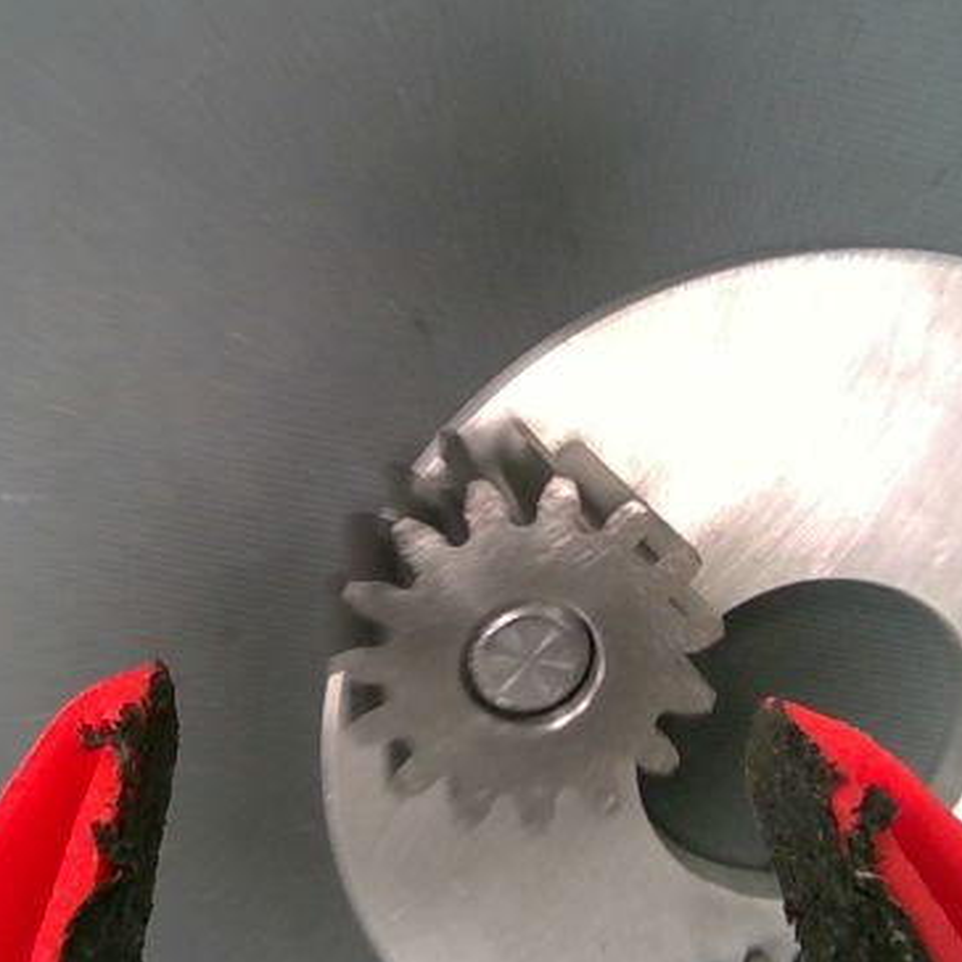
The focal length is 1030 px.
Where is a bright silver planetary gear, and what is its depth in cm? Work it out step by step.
Pixel: (524, 672)
Opposite edges: (437, 781), (636, 500)
Apparent size = √((636 - 437)² + (781 - 500)²) = 344 px
True size ≈ 4.5 cm
Depth = focal length · true size / apparent size = 1030 · 4.5 / 344 = 13.5 cm
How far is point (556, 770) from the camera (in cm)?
13.3
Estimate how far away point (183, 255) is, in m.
0.128
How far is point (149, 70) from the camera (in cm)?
12.3
